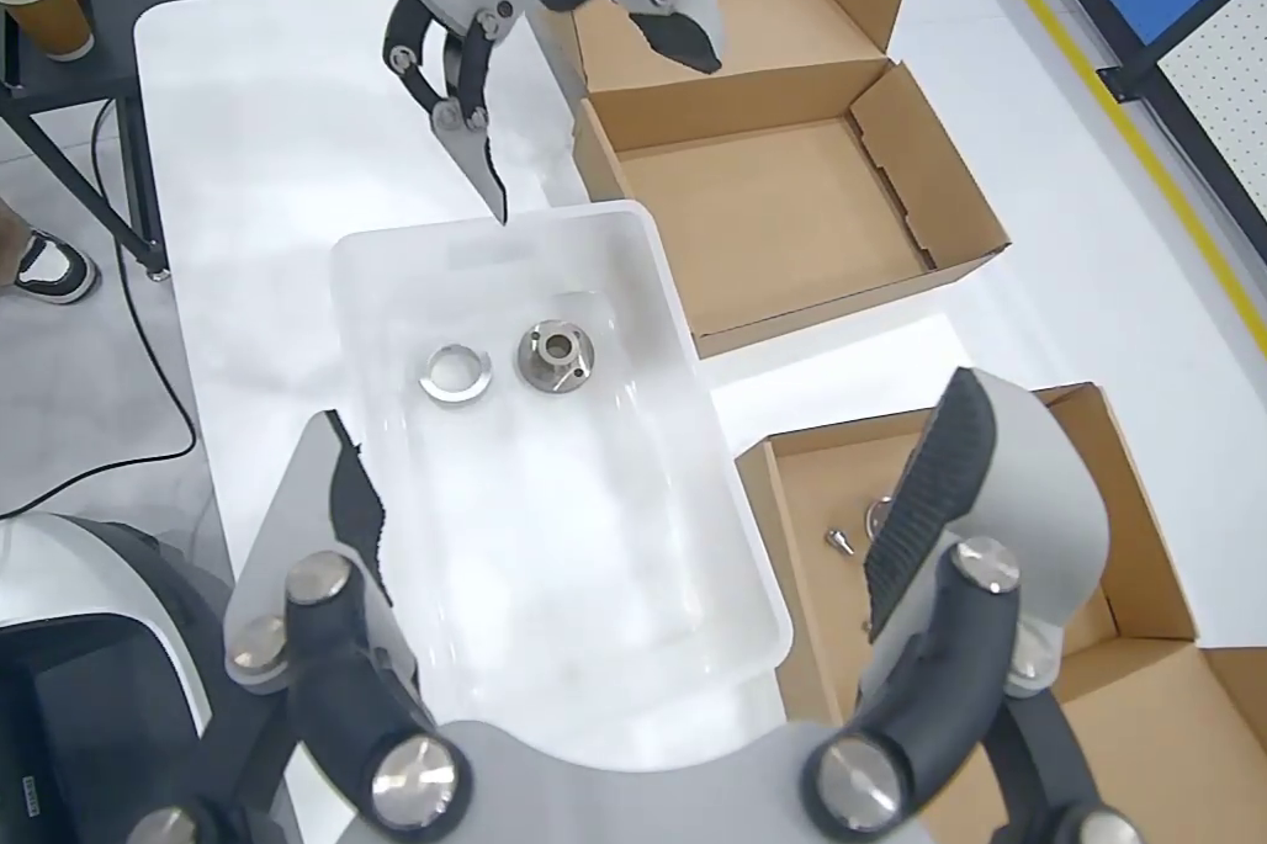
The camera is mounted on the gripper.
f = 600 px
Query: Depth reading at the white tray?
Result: 15.8 inches.
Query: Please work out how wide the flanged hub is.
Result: 2.1 inches.
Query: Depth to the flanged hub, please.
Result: 17.0 inches.
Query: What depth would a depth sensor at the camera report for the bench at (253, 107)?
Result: 17.4 inches.
